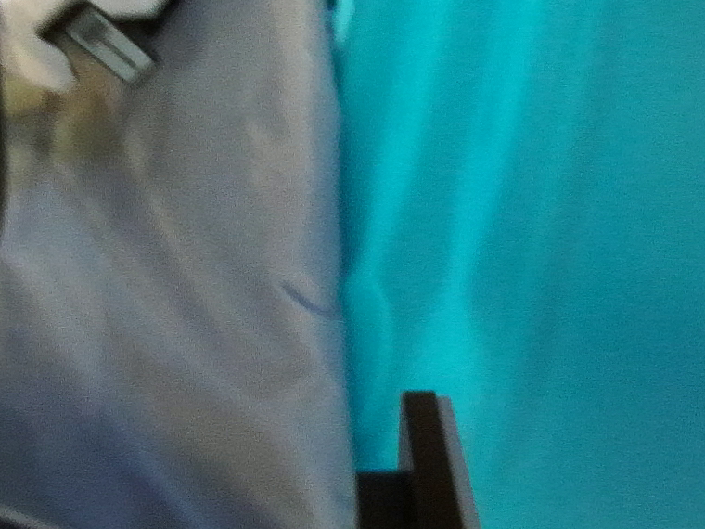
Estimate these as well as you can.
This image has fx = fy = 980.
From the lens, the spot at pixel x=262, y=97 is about 313 millimeters away.
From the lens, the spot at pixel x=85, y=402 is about 293 millimeters away.
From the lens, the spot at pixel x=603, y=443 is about 236 millimeters away.
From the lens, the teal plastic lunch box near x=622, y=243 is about 239 millimeters away.
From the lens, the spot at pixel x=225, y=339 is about 294 millimeters away.
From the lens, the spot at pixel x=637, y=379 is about 233 millimeters away.
